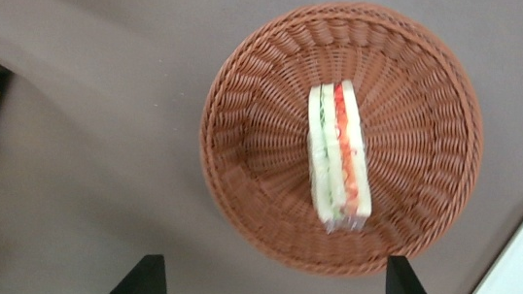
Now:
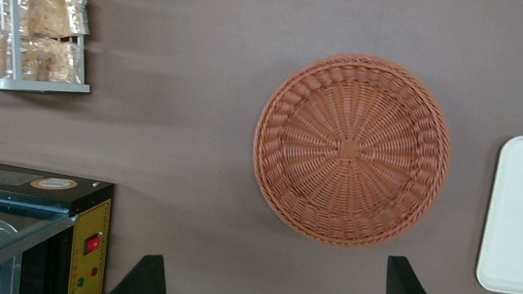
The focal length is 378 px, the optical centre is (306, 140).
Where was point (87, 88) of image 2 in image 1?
out of view
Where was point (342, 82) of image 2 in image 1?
[363, 49]
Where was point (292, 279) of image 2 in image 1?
[206, 275]
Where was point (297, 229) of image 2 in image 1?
[231, 221]
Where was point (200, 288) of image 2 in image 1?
[87, 245]
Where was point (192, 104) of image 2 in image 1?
[151, 3]
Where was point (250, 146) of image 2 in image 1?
[210, 88]
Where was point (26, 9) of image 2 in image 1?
out of view
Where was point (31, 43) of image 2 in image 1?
out of view
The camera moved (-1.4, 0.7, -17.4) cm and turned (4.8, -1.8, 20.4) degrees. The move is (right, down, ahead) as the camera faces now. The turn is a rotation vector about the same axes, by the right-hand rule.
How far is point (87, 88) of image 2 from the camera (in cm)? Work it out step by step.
Match in image 1: out of view, so can't triangulate
Depth by eye ≈ 61.0 cm
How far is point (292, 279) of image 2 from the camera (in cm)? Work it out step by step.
Match in image 1: (206, 275)
Lens distortion: small
Corrected for the turn = (206, 275) rotated by (-4.8, 1.8, -20.4) degrees = (275, 336)
Parallax in y = 336 − 279 = 57 px
Pixels from centre = 336 − 140 = 196 px
Depth = (focal length × move down − pixels from centre × move ahead) / parallax = (378 × 0.7 − 196 × (-17.4)) / 57 = (264.6 − (-3410.4)) / 57 = 3675 / 57 = 64.5 cm
